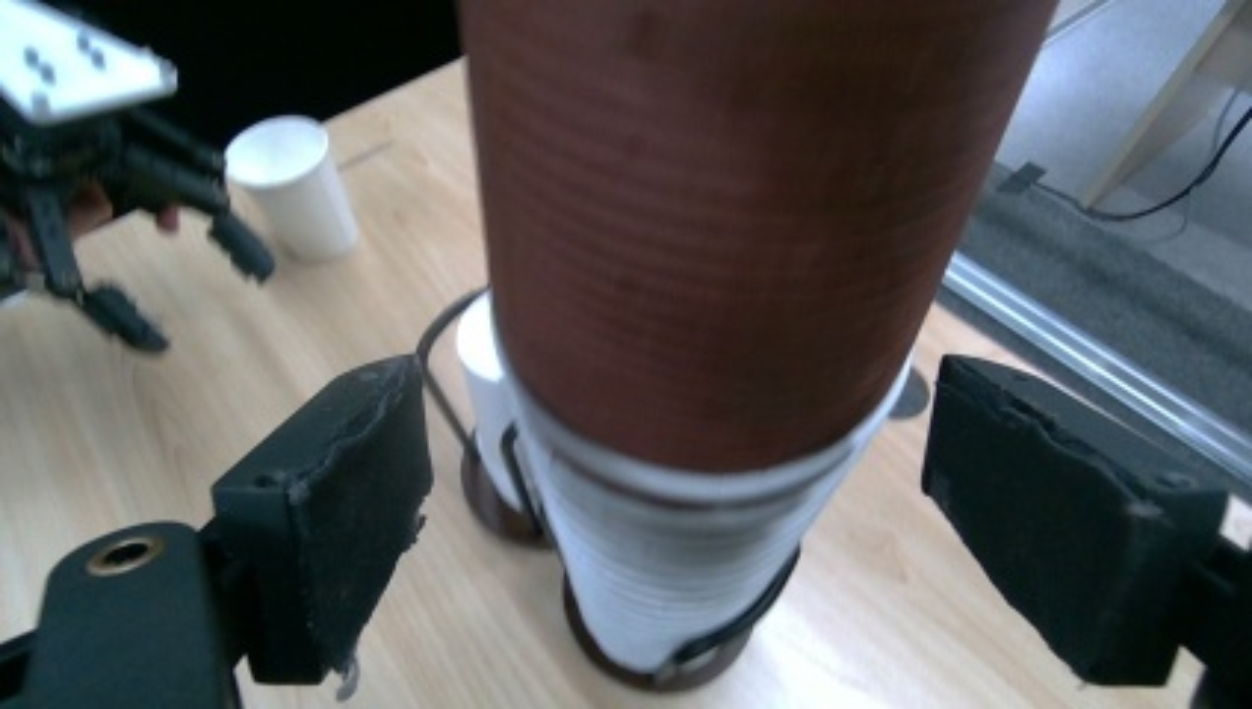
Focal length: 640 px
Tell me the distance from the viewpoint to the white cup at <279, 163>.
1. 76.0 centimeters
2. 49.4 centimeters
2.
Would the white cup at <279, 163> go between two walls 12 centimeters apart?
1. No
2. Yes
2.
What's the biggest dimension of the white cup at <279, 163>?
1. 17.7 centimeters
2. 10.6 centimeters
2.
